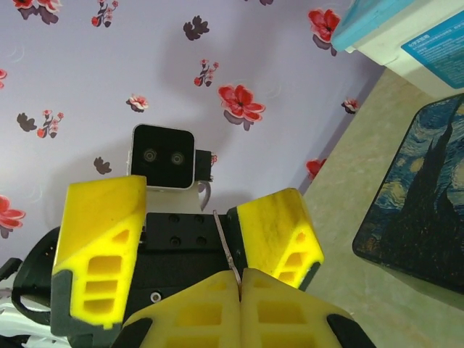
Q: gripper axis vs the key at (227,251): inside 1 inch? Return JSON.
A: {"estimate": false}
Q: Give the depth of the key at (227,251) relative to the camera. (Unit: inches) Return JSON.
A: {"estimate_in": 7}
